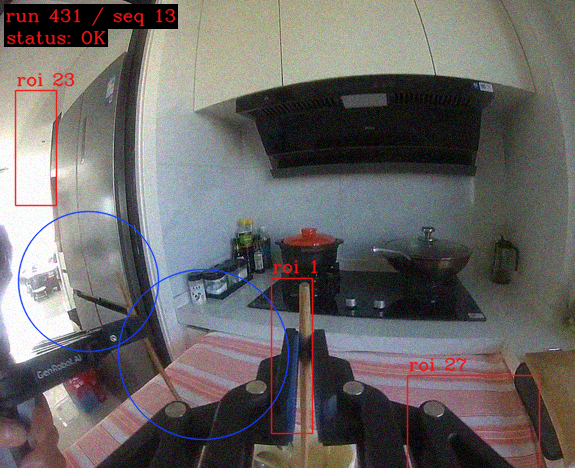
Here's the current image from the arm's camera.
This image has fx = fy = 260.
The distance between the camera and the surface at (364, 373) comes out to 516mm.
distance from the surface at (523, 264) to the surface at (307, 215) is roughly 972mm
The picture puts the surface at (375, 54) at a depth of 655mm.
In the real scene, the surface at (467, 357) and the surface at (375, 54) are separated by 914mm, point to point.
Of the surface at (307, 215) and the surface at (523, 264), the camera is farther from the surface at (307, 215).
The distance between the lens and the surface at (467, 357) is 490mm.
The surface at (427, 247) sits 741mm from the camera.
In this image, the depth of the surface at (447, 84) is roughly 601mm.
